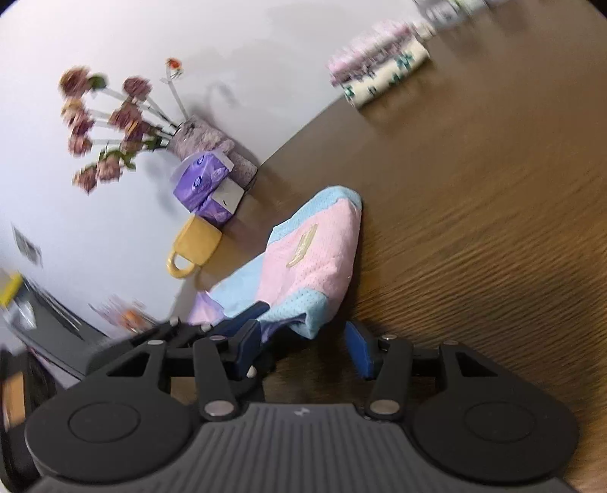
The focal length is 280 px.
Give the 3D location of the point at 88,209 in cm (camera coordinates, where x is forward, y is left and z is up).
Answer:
(101.7, 98.3, 21.9)

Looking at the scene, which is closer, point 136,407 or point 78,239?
point 136,407

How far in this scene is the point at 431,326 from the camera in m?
0.136

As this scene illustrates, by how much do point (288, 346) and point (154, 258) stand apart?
3.899 feet

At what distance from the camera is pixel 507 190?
5.43 inches

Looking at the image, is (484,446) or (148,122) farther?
(148,122)

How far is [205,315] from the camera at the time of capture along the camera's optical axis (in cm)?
38.9

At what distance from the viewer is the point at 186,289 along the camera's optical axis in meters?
0.590

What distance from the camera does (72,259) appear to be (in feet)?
4.412

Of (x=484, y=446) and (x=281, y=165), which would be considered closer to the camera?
(x=484, y=446)

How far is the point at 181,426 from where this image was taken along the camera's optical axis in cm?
4.7

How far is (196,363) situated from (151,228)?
114.9 cm

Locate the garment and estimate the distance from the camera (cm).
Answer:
(319, 250), 19.8 cm

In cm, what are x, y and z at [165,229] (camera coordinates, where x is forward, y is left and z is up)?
(104.4, 55.5, 11.0)

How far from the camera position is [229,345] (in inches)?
3.93

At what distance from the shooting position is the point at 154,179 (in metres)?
0.874

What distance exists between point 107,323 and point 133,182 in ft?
5.195

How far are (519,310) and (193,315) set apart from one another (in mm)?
443
